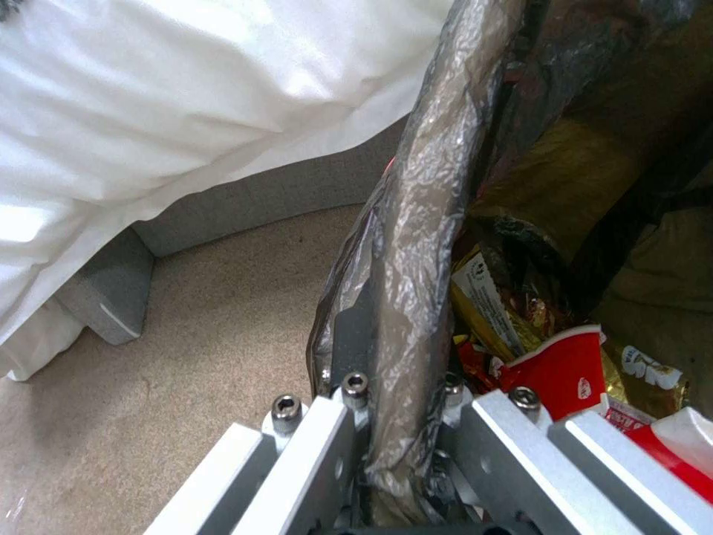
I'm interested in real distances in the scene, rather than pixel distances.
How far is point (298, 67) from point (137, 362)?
48.9cm

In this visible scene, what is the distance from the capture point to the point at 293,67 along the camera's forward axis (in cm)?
33.5

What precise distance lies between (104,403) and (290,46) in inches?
21.16

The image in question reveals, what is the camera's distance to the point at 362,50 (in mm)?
328

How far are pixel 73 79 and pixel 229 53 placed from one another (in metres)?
0.142

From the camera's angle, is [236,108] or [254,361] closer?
[236,108]

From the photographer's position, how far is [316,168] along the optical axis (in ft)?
2.041

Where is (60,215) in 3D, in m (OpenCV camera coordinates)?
(-0.347, -0.049, 0.422)

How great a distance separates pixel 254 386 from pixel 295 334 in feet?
0.272

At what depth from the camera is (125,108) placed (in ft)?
1.137

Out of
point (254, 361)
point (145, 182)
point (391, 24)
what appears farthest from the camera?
point (254, 361)

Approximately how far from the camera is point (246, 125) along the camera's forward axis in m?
0.379

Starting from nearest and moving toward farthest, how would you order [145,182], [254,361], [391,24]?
[391,24] → [145,182] → [254,361]

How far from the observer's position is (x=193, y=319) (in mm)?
622

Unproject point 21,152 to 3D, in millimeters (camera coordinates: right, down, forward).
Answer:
(-333, -88, 359)

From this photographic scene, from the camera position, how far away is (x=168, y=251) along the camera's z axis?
28.02 inches

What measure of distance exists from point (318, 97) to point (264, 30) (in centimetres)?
6.5

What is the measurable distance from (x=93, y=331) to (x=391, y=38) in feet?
2.174

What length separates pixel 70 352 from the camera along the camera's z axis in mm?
653

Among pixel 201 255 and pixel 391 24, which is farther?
pixel 201 255

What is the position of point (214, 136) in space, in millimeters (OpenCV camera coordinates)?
(-150, -107, 385)

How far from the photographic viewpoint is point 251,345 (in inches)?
22.49

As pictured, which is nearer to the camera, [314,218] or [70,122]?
[70,122]
